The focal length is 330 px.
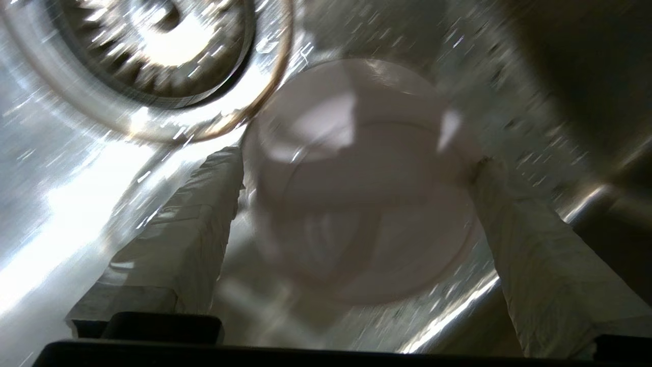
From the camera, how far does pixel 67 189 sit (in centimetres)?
17.6

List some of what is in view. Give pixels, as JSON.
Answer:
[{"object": "pale pink bowl", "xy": [357, 193]}, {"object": "round drain", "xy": [153, 51]}]
